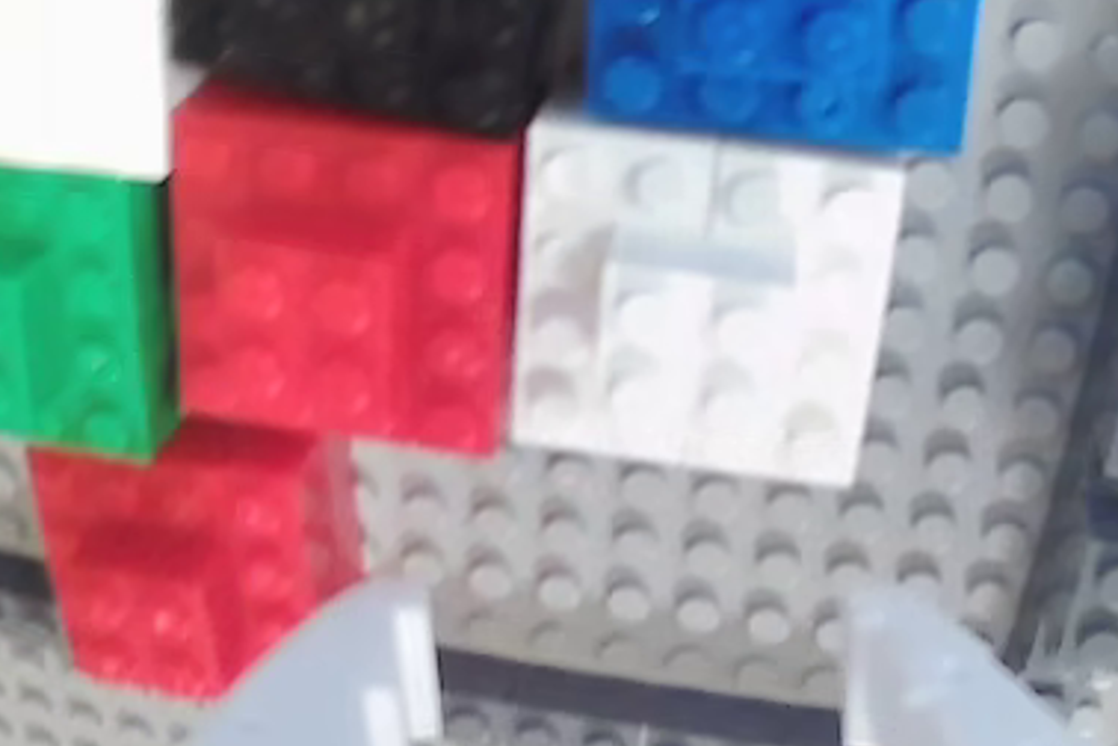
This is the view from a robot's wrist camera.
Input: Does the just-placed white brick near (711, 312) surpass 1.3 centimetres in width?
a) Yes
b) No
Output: a)
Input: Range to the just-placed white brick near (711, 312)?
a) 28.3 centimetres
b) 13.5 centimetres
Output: b)
